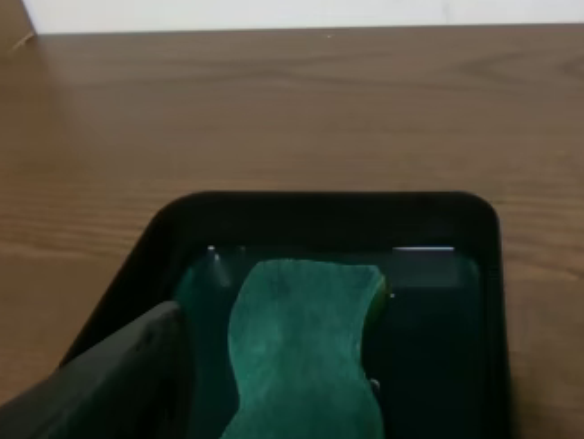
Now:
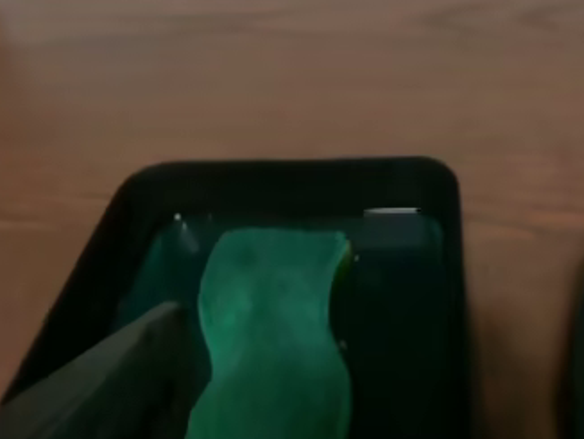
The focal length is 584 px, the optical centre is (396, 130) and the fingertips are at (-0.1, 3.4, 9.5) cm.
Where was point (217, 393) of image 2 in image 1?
[244, 424]
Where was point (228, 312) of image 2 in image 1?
[257, 343]
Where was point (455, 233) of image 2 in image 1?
[495, 273]
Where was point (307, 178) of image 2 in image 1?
[342, 212]
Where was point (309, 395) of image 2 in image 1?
[339, 430]
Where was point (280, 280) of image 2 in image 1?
[312, 312]
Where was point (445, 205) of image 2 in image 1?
[482, 244]
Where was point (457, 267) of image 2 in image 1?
[497, 307]
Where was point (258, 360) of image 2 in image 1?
[287, 392]
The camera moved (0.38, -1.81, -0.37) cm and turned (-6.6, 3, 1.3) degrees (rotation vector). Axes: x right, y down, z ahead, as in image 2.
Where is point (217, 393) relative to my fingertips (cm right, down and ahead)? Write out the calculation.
Same point in image 1: (244, 424)
Lens distortion: small
Without the rotation = (244, 424) rotated by (6.6, -3, -1.3) degrees = (225, 351)
Disparity in y = 351 - 393 = -42 px
Pixels from centre = 351 - 130 = 221 px
Depth = (focal length × move down - pixels from centre × move ahead) / disparity = (584 × (-1.81) - 221 × (-0.37)) / (-42) = (-1057.04 - (-81.77)) / (-42) = -975.27 / (-42) = 23.2 cm
Right of the camera = (x - centre x) × depth / focal length = (217 - 396) × 23.2 / 584 = -7.1 cm
Down from the camera = (y - centre y) × depth / focal length = (393 - 130) × 23.2 / 584 = 10.4 cm
Offset = (right, down, depth) - fingertips = (-7.1, 10.4, 23.2) - (-0.1, 3.4, 9.5) = (-7.0, 7.0, 13.7) cm
Between the fingers? no
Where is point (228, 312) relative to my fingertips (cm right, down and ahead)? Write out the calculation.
Same point in image 1: (257, 343)
Lens distortion: small
Without the rotation = (257, 343) rotated by (6.6, -3, -1.3) degrees = (234, 275)
Disparity in y = 275 - 312 = -37 px
Pixels from centre = 275 - 130 = 145 px
Depth = (focal length × move down - pixels from centre × move ahead) / disparity = (584 × (-1.81) - 145 × (-0.37)) / (-37) = (-1057.04 - (-53.65)) / (-37) = -1003.39 / (-37) = 27.1 cm
Right of the camera = (x - centre x) × depth / focal length = (228 - 396) × 27.1 / 584 = -7.8 cm
Down from the camera = (y - centre y) × depth / focal length = (312 - 130) × 27.1 / 584 = 8.4 cm
Offset = (right, down, depth) - fingertips = (-7.8, 8.4, 27.1) - (-0.1, 3.4, 9.5) = (-7.7, 5.0, 17.6) cm
Between the fingers? no
